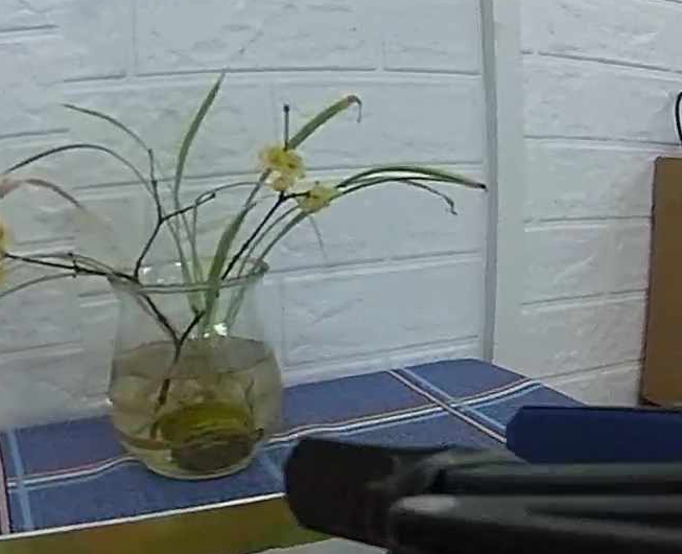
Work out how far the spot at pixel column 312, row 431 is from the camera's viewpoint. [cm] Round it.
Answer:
Approximately 52 centimeters
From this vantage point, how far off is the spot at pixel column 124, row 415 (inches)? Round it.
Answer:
Approximately 17 inches
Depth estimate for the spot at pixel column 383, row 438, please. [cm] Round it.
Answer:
Approximately 51 centimeters
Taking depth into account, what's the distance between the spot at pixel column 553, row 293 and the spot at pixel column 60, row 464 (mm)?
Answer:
Approximately 464 millimeters
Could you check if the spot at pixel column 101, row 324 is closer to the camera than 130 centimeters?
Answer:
Yes
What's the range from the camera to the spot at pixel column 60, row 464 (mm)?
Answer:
Approximately 462 millimeters
